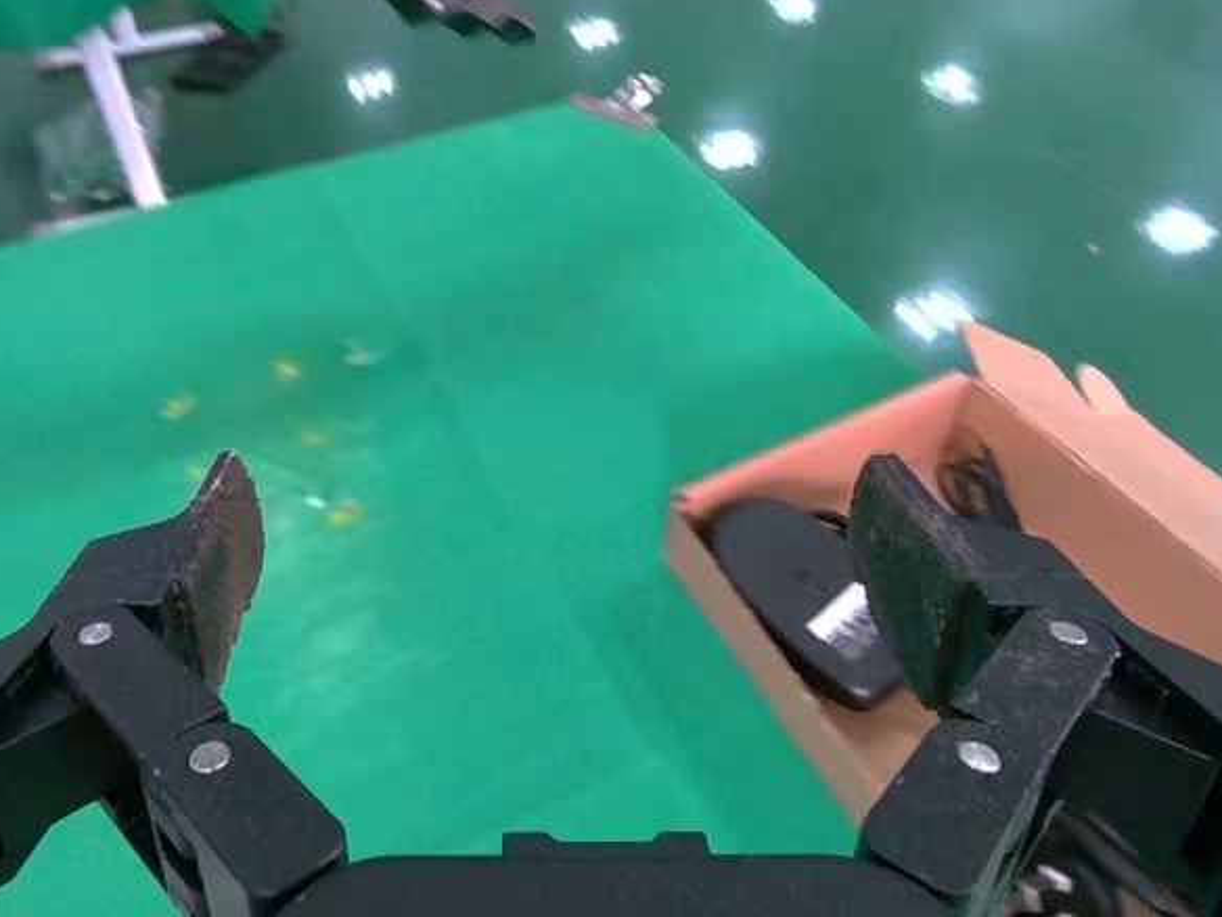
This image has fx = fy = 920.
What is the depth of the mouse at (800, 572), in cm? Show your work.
Real span ≈ 9.9 cm
Opposite edges: (749, 501), (886, 693)
Span in pixels = √((886 − 749)² + (693 − 501)²) = 236 px
Depth = focal length × real span ÷ span in pixels = 920 × 9.9 ÷ 236 = 38.6 cm
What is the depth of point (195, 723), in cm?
8.6
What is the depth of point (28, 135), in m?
2.201
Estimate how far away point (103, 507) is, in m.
0.480
